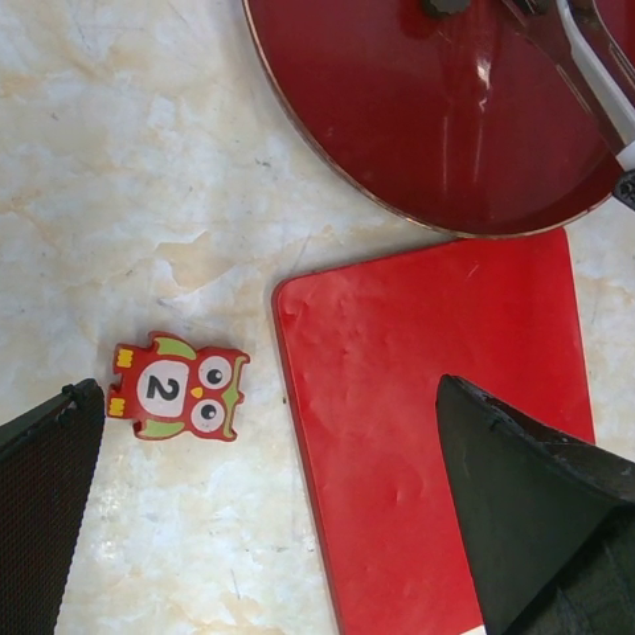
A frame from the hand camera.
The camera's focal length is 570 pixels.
[request] Moving the red board at (461, 307) away from the photo's centre by pushing: which side is the pusher on, right or left?
[reply] left
[request] Should a hand pushing the small red owl tile at (176, 393) toward the gripper rest on its right side, camera's view?
[reply] no
